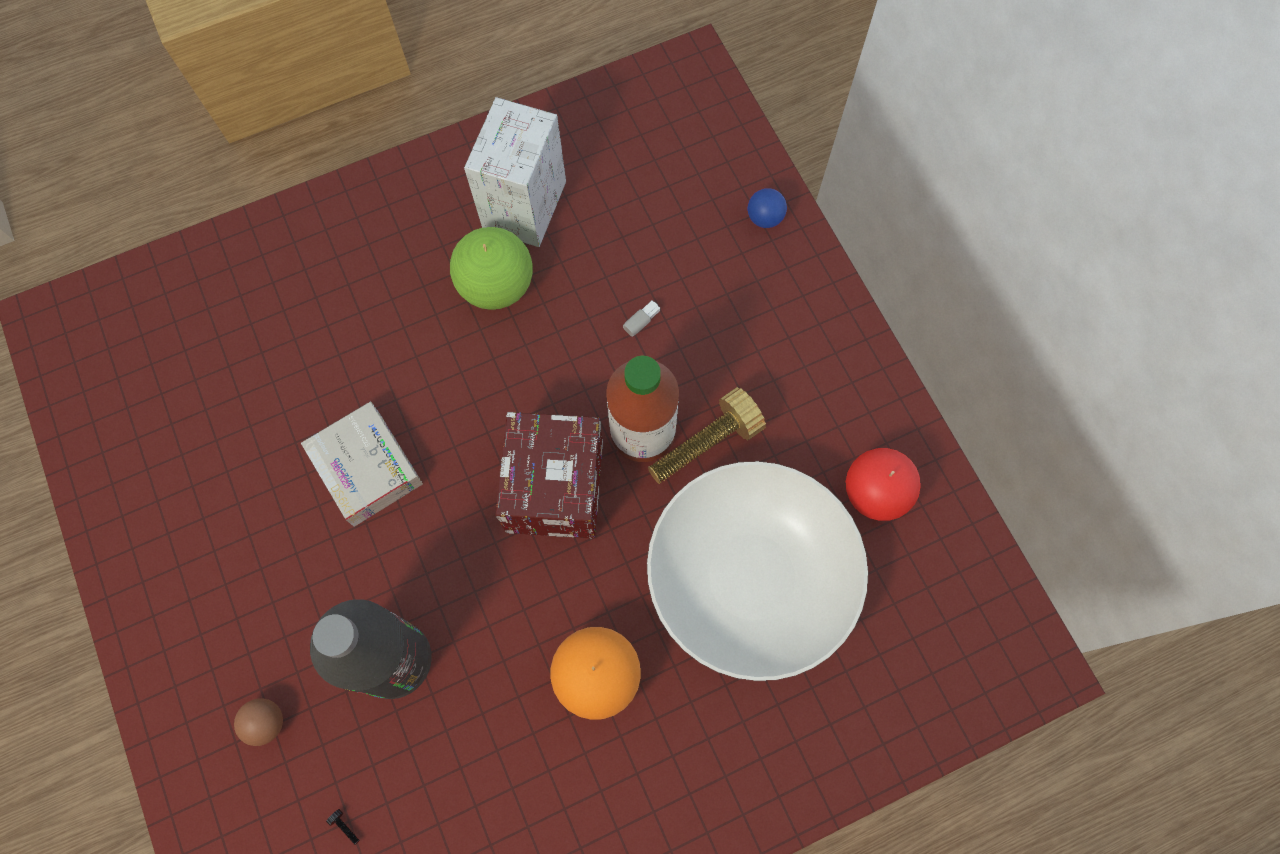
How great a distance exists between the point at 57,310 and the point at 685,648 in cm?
71.9

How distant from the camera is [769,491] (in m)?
0.946

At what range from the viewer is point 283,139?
1.974 meters

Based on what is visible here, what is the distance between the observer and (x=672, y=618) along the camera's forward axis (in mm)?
900

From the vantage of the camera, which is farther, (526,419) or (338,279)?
(338,279)

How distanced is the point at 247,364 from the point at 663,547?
45.5 centimetres

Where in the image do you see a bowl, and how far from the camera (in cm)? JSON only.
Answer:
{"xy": [757, 571], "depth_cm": 94.2}

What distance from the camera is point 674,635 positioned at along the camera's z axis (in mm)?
878

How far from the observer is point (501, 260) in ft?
3.174

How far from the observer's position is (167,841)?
2.871ft

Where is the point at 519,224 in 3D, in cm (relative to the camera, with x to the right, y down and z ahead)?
(-12.0, -20.2, 101.7)

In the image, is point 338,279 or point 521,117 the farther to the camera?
point 338,279

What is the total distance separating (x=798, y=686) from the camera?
91.3cm

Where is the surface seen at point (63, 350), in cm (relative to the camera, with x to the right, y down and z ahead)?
(-57.7, -7.7, 101.8)

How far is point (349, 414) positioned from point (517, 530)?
196 mm

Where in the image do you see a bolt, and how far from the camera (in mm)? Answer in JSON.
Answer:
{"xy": [342, 825], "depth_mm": 870}

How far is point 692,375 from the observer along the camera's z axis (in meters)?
1.007

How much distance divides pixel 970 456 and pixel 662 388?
0.854 metres

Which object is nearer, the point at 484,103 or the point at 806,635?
the point at 806,635
